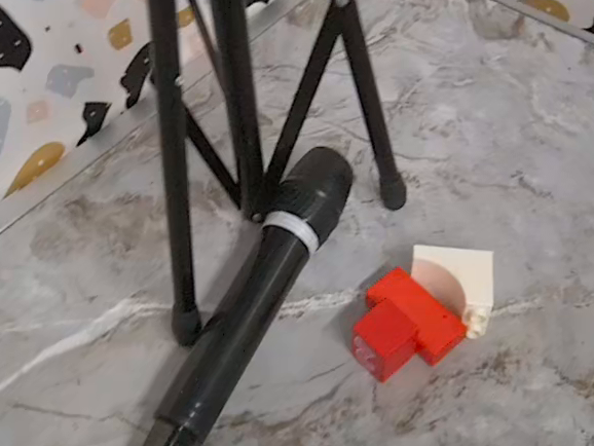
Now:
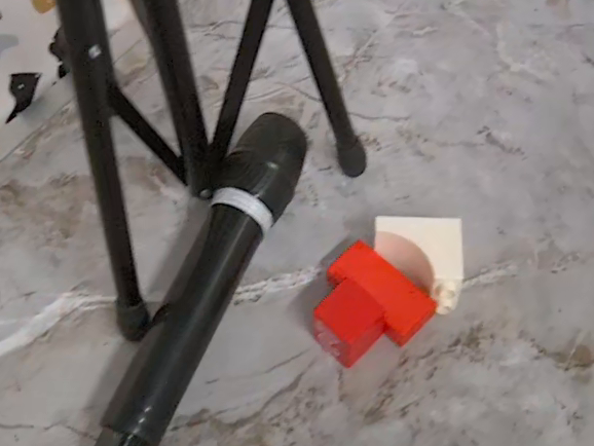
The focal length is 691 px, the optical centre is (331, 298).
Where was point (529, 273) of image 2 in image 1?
[555, 307]
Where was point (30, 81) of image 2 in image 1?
[101, 110]
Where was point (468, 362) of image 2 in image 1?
[494, 384]
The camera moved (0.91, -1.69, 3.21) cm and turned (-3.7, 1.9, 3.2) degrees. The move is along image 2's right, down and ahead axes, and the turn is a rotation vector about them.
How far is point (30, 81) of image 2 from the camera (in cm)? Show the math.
Match in image 1: (101, 110)
Lens distortion: small, but non-square pixels can throw off triangulation
Depth ≈ 50.1 cm
